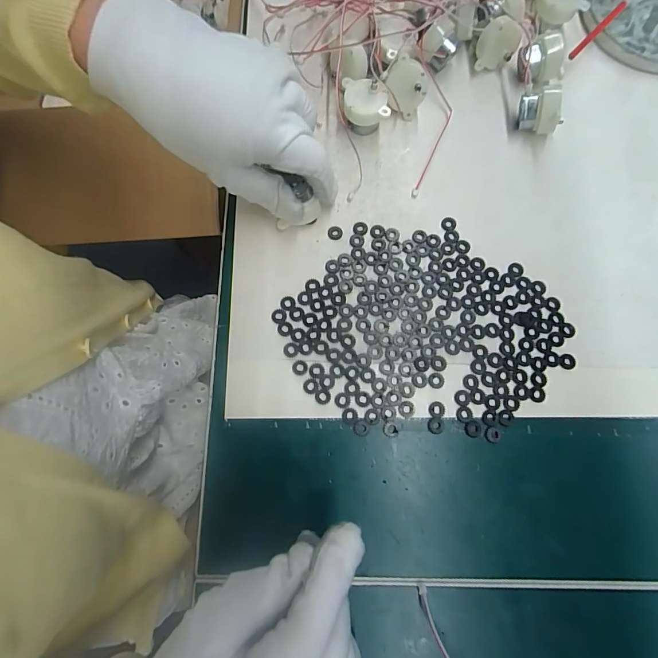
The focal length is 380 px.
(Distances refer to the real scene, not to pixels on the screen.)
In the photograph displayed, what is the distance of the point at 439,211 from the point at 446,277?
5.2 centimetres

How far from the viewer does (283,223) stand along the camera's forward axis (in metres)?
0.275

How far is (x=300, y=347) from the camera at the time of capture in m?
0.262

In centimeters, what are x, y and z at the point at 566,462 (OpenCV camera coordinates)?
(15.2, 8.6, 24.5)

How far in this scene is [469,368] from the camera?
0.258 m

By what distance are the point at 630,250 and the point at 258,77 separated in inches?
11.06

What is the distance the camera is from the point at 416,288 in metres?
0.272

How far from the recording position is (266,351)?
262mm

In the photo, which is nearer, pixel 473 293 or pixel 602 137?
pixel 473 293

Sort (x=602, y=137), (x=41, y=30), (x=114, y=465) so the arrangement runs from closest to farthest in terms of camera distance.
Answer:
(x=41, y=30)
(x=114, y=465)
(x=602, y=137)

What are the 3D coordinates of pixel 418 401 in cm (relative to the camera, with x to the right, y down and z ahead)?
(5.9, 4.8, 25.3)

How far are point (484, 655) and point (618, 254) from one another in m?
0.278

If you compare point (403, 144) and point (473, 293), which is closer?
point (473, 293)

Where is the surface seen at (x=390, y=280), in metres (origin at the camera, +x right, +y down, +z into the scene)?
(0.044, -0.035, 0.273)

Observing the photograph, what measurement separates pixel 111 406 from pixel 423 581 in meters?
0.227

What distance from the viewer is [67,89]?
222mm

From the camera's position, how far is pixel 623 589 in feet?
0.738

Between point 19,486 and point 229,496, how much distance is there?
0.357ft

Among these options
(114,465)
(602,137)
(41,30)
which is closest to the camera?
(41,30)

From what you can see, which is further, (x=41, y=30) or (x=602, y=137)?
(x=602, y=137)

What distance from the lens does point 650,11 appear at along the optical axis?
0.326 m

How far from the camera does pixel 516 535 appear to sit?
0.770ft

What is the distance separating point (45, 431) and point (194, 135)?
0.180 m
